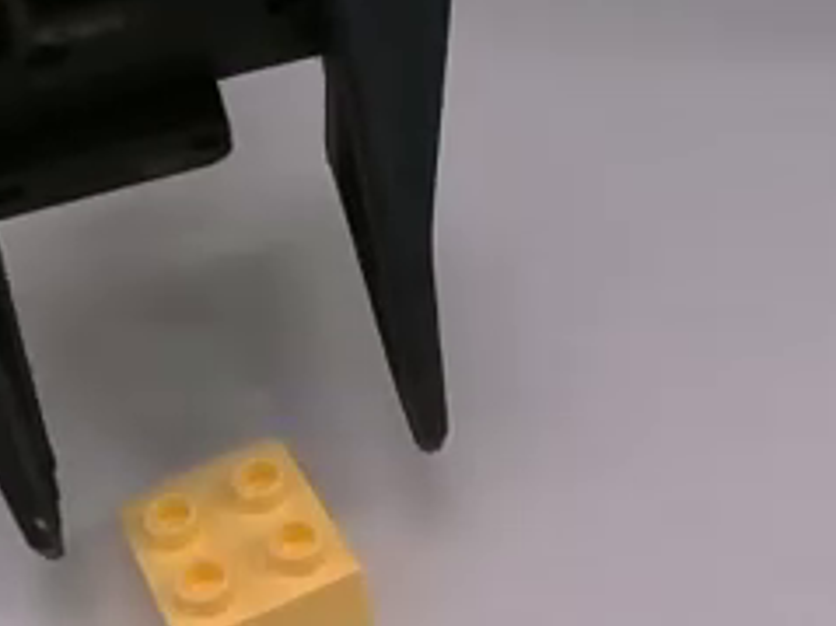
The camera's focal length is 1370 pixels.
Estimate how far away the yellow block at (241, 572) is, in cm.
22.1
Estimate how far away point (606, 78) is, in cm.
34.8
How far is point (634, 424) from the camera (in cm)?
26.5
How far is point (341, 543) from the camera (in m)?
0.228
